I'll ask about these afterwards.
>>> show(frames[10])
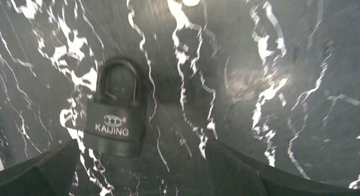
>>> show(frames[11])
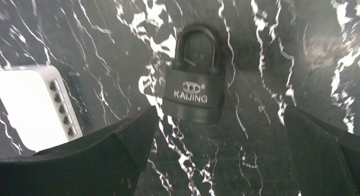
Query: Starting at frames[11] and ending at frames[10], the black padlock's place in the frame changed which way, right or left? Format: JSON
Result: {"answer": "left"}
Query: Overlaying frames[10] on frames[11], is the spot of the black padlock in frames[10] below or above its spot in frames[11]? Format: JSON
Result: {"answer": "below"}
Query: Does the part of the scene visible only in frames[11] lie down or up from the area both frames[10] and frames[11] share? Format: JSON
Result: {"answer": "down"}
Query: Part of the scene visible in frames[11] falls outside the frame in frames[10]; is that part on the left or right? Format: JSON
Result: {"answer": "left"}
